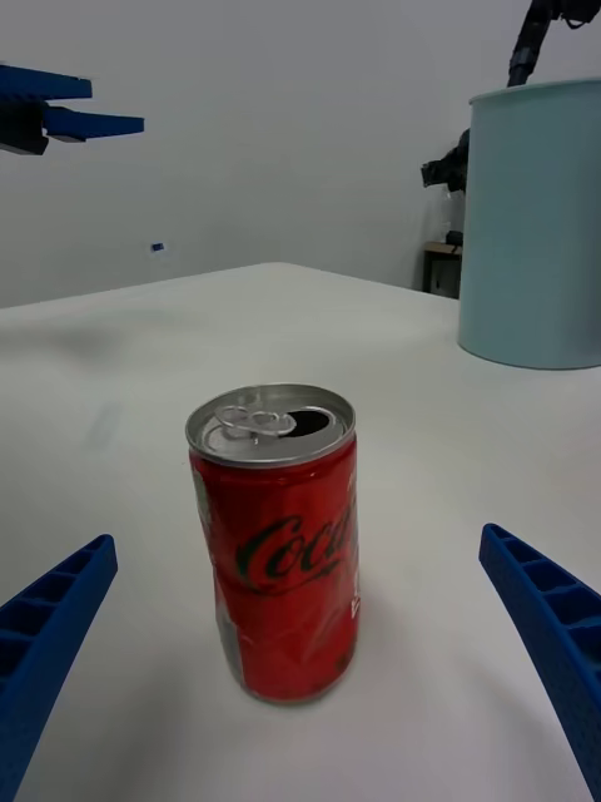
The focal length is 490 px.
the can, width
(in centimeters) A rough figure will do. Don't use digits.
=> Five centimetres.
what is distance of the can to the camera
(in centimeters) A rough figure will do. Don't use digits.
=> Fourteen centimetres.
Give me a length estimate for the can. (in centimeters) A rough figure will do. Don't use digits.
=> Eleven centimetres.
